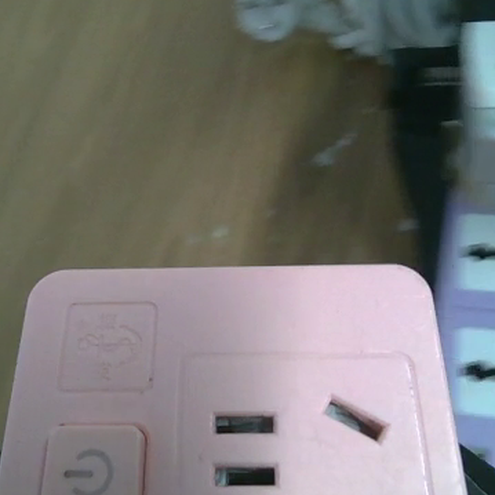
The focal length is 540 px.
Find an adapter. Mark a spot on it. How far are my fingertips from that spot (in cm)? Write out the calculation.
Where the fingertips would meet: pixel (233, 465), depth ≈ 9.5 cm
Adapter: pixel (226, 432), depth ≈ 7.1 cm
Forward = object depth − fingertip depth = 7.1 − 9.5 = -2.4 cm
Right of the fingertips ≈ -0.1 cm
Down from the fingertips ≈ -1.3 cm
Distance = √(forward² + right² + down²) = √((-2.4)² + (-0.1)² + (-1.3)²) = 2.7 cm
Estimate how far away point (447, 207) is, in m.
0.20
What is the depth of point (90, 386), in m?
0.07
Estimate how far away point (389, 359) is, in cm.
7.3
